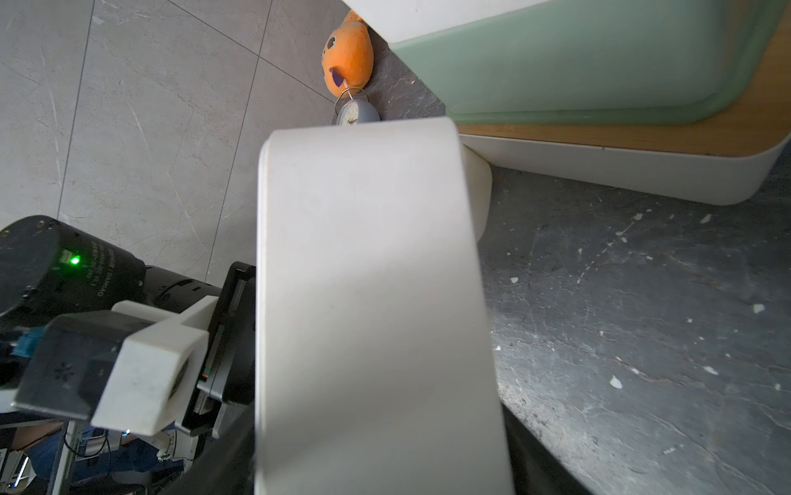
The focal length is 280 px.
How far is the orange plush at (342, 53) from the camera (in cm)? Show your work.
Actual size ≈ 9.7 cm
Edge pixels: (321, 59), (372, 46)
Apparent size = √((372 − 321)² + (59 − 46)²) = 53 px
Distance = focal length × actual size / apparent size = 280 × 9.7 / 53 = 51.2 cm
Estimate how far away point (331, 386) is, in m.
0.070
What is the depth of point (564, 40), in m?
0.133
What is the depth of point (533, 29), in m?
0.134
